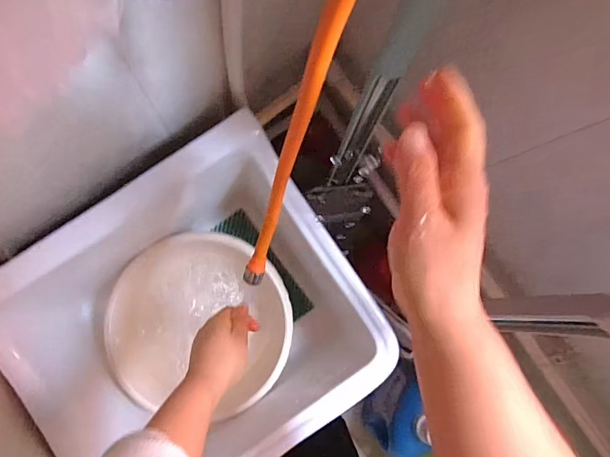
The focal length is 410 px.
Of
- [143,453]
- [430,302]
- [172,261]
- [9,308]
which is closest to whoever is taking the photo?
[430,302]

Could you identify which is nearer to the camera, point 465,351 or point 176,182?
point 465,351

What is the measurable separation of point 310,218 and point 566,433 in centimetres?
54.2

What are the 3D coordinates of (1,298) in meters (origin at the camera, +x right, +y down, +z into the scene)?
(-0.407, 0.094, 0.514)

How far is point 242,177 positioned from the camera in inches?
26.03

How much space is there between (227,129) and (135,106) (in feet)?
0.470

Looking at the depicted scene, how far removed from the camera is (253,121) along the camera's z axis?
588mm

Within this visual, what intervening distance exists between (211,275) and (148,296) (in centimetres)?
12.7

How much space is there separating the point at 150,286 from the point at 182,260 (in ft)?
0.255

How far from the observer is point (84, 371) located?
625 millimetres

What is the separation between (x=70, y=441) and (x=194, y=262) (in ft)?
1.180

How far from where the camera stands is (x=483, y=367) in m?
0.250

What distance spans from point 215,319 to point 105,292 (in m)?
0.307

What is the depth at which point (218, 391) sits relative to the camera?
1.273ft

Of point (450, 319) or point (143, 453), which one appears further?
point (143, 453)

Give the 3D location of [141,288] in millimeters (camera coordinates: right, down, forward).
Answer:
(-318, 116, 771)

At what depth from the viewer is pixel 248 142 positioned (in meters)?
0.592

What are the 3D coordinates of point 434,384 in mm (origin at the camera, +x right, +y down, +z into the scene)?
(79, 97, 267)

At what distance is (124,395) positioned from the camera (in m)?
0.658

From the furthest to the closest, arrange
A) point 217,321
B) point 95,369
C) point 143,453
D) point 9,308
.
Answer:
1. point 95,369
2. point 9,308
3. point 217,321
4. point 143,453

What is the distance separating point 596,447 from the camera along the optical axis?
2.258ft

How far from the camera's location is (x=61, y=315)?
590 millimetres

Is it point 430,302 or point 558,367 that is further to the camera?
point 558,367
